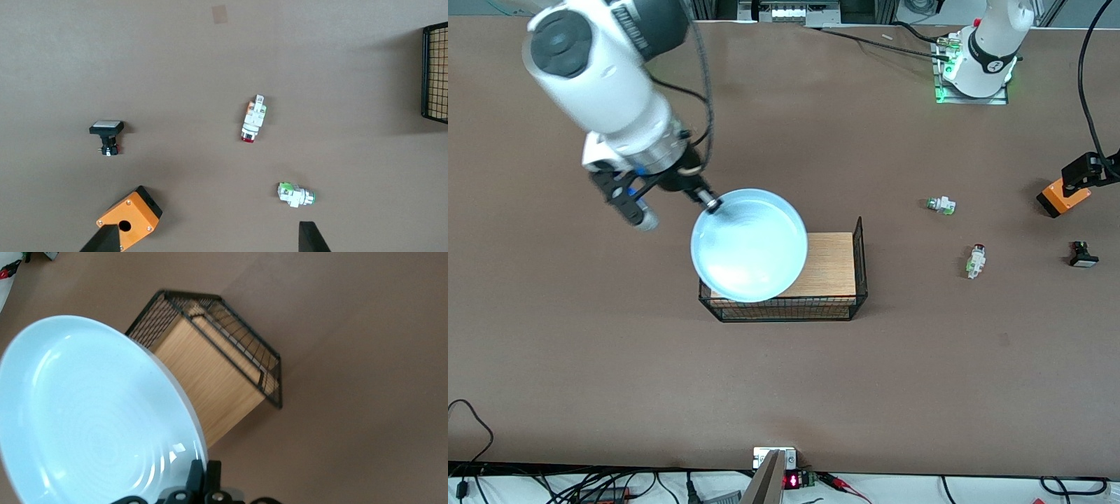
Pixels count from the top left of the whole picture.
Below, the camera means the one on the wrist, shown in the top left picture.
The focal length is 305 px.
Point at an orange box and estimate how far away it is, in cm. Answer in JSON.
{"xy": [130, 218], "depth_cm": 51.3}
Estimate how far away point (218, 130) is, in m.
0.551
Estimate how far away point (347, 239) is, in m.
0.581
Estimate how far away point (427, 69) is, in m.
0.520
